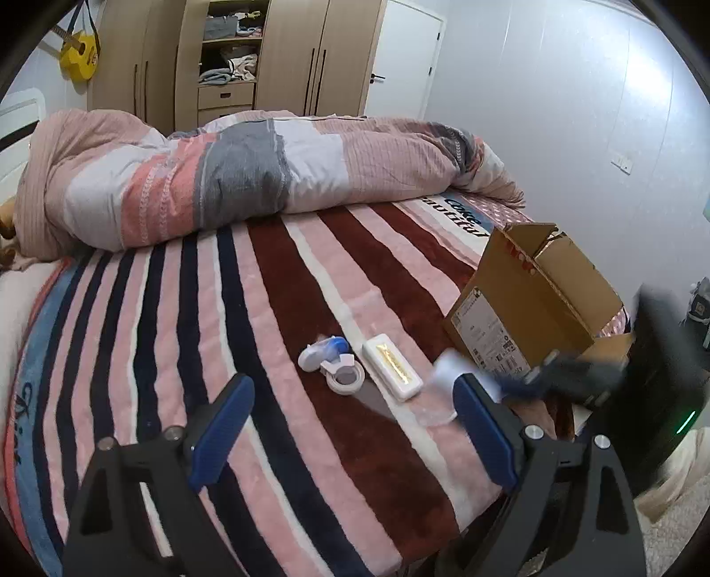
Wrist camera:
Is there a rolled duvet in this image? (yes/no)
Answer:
yes
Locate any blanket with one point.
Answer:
(177, 333)
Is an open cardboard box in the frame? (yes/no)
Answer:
yes
